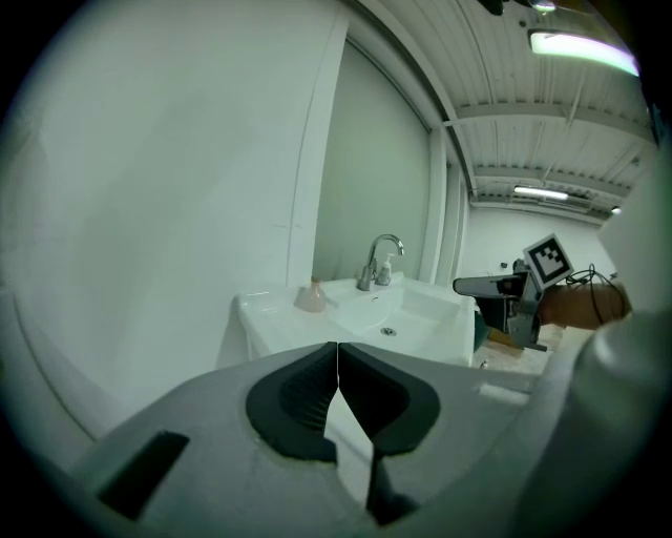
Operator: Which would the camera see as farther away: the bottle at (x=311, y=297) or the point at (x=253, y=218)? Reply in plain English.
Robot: Comparing the point at (x=253, y=218) and the bottle at (x=311, y=297), the more distant object is the bottle at (x=311, y=297).
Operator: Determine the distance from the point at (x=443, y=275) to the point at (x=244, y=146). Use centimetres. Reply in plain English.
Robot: The point at (x=244, y=146) lies at a distance from the point at (x=443, y=275) of about 290.0 cm.
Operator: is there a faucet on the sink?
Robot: yes, there's a shiny curved faucet on the sink.
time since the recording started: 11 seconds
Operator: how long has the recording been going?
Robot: 11 seconds
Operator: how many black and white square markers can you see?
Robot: just one
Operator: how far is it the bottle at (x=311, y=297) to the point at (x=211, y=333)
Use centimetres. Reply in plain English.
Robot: The real-world distance between the bottle at (x=311, y=297) and the point at (x=211, y=333) is approximately 32.0 cm.
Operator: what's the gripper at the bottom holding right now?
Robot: it isn't holding anything.
